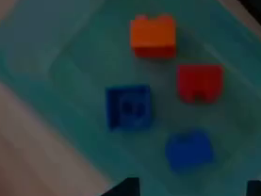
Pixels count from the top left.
Q1. Teleop here, how wide is the red block at (199, 82) so I can set the jaws?
Options: 3.3 cm | 1.5 cm
A1. 3.3 cm

Q2. Compute the depth of the orange block at (153, 35) in camera coordinates.
Options: 3.2 cm | 6.0 cm | 11.4 cm | 21.8 cm
A2. 21.8 cm

Q3. Quick one: depth of the red block at (199, 82)?
Options: 5.8 cm | 9.0 cm | 21.7 cm | 14.0 cm
A3. 21.7 cm

